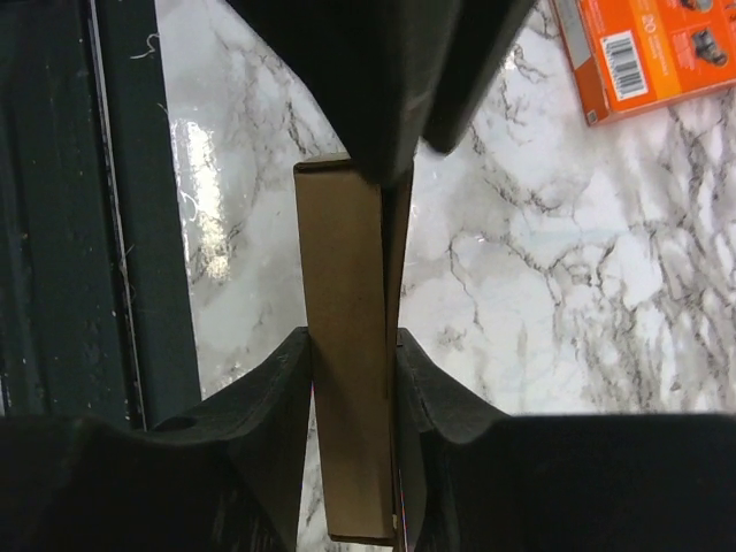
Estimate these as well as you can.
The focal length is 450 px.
Distance of the spot at column 131, row 121 from the lens, in millimetres? Answer in JSON.
Answer: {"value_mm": 246}
Is the spot at column 698, row 230 less than 400 mm out from the lens? Answer in JSON.
Answer: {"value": true}
Estimate the distance between the camera and the spot at column 303, row 350. Use millimetres. Answer in JSON.
Answer: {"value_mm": 123}
Find the distance between the spot at column 614, row 188 and the camera. Use millimetres. Answer in JSON.
Answer: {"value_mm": 267}
